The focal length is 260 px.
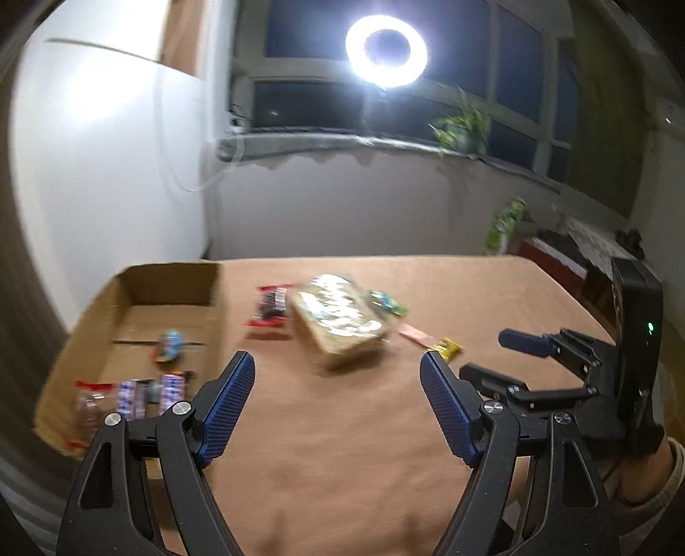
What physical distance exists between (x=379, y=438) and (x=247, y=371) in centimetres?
15.1

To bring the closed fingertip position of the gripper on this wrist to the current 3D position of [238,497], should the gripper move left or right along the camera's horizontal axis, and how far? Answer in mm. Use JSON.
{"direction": "left", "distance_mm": 75}

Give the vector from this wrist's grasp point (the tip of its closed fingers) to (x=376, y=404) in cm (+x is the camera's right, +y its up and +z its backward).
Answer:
(3.6, -7.7, -9.6)

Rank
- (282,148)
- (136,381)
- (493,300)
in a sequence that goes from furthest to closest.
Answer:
1. (282,148)
2. (493,300)
3. (136,381)

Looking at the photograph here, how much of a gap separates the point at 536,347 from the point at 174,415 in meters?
0.250

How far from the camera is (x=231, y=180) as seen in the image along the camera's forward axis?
0.707m

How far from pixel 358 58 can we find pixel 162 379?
93.9 cm

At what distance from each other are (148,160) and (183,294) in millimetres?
275

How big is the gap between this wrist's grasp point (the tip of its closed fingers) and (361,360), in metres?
0.152

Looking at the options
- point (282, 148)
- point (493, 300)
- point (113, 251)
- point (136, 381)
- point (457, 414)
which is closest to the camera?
point (457, 414)

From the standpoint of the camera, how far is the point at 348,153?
73.3cm

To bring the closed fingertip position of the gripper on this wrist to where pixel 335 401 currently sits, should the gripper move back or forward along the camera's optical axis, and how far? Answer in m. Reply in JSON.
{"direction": "forward", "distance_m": 0.098}

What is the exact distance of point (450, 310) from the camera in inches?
14.07

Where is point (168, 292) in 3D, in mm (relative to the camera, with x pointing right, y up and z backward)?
(-227, -11, -301)

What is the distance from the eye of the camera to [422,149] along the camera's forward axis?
2.490ft

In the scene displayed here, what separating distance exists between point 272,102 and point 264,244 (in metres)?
0.968

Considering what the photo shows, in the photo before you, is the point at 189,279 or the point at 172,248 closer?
the point at 189,279

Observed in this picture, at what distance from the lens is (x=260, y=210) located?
0.780 meters

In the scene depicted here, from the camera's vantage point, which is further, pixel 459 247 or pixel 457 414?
pixel 459 247

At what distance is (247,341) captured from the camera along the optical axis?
0.281 m

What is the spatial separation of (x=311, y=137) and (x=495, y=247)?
857 mm

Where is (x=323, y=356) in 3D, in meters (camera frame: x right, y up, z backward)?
(-0.015, -0.070, -0.254)

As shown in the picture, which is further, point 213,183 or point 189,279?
point 213,183

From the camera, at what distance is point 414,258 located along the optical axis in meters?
0.482

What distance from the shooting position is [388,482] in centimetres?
16.3

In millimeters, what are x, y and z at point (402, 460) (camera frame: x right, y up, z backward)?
(54, -146, -179)

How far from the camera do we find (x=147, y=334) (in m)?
0.258
